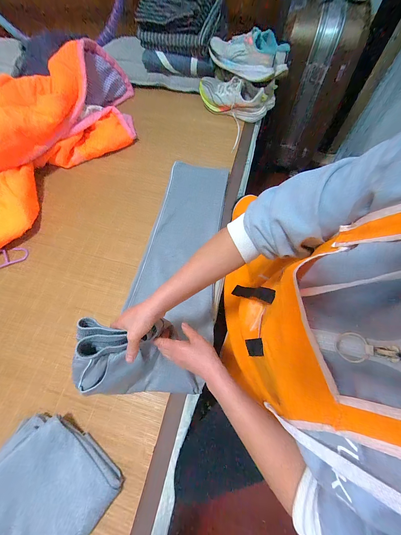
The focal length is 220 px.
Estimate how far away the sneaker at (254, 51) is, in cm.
73.5
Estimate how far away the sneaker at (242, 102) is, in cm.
81.4
